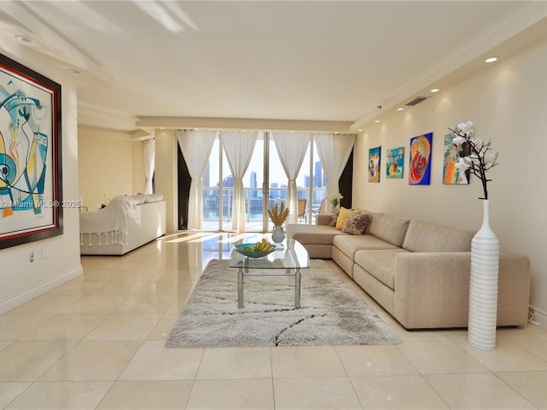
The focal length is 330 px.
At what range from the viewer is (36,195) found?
11.2 ft

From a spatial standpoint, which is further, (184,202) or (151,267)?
(184,202)

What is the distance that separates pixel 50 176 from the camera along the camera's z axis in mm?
3649

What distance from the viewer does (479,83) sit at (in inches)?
146

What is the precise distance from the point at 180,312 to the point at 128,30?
2.73 meters

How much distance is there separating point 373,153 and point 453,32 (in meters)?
3.78

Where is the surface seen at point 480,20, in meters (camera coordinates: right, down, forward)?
(1.82, -1.63, 2.93)

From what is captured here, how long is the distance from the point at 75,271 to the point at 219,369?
2966 mm

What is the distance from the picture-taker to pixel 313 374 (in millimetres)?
2087

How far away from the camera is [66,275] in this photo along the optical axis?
397cm

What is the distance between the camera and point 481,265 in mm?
2442

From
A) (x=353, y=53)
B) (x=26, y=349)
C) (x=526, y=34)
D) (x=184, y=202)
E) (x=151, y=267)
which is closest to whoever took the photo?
(x=26, y=349)

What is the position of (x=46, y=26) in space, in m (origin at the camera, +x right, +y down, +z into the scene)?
(-2.09, -1.65, 3.05)

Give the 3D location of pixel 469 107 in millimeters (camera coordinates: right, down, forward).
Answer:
(2282, -1130, 3870)

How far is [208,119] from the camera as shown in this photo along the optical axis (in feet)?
24.1

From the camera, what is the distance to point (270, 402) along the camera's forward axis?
1.82 meters

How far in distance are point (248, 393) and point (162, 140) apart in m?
7.08

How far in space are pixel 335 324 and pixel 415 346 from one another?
2.07 feet

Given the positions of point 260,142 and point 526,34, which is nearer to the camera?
point 526,34

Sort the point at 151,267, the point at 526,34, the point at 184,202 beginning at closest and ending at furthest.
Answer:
the point at 526,34 → the point at 151,267 → the point at 184,202

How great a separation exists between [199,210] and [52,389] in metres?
6.44

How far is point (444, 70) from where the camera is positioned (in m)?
3.81

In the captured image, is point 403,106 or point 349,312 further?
point 403,106
